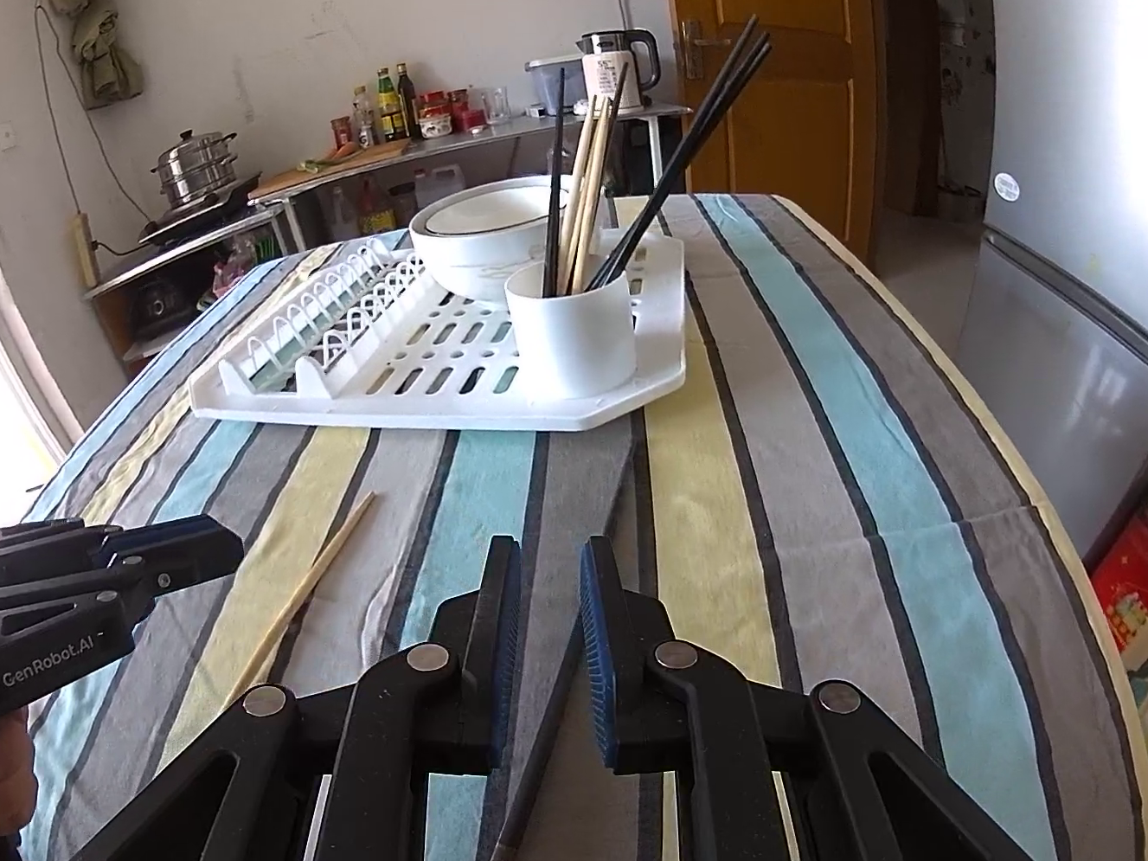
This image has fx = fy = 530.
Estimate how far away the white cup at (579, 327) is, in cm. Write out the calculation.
Actual size ≈ 6.3 cm
Opposite edges: (515, 335), (632, 322)
Size in pixels = √((632 − 515)² + (335 − 322)²) = 118 px
Distance from the camera = focal length × actual size ÷ size in pixels = 530 × 6.3 ÷ 118 = 28.3 cm
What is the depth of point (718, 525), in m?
0.22
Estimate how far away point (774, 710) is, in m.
0.07
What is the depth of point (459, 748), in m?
0.06
